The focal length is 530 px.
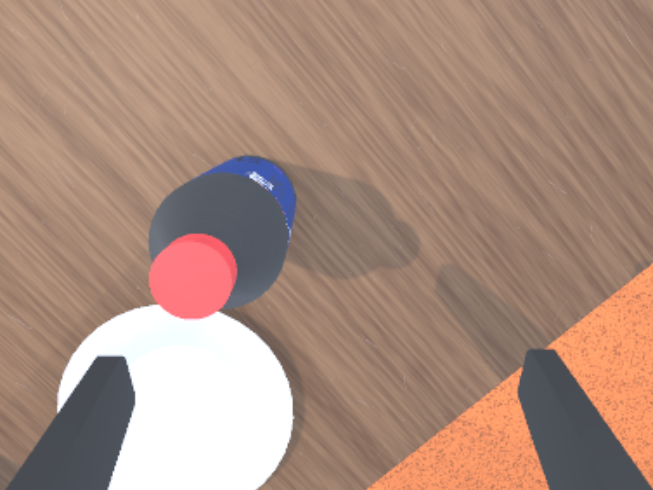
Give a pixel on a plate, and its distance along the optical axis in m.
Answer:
(191,409), 0.405 m

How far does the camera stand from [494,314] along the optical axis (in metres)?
0.396

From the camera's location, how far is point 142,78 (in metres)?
0.350

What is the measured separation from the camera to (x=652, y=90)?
1.173ft

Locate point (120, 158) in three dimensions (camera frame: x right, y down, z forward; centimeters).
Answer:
(-14.1, -6.0, 36.2)

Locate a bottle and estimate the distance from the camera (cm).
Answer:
(229, 220), 22.2 cm

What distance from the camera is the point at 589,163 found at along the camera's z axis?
36.9cm

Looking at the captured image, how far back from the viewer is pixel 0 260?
0.379 metres

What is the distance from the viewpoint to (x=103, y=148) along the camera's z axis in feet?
1.183

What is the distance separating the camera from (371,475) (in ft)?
1.402

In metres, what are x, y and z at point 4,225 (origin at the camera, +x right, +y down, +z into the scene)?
(-0.224, -0.014, 0.373)

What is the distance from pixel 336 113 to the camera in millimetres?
358

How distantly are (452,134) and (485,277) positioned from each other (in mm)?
109
